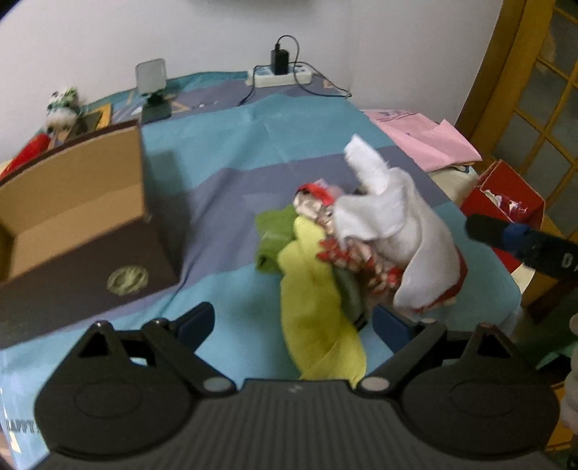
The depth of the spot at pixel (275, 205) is 14 inches.
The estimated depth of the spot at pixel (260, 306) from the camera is 10 inches.
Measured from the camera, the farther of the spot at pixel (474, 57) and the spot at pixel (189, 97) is the spot at pixel (474, 57).
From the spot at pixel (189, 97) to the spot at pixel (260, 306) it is 22 inches.
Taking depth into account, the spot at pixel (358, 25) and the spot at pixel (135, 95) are 26 inches apart.
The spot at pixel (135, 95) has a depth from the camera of 22 inches.
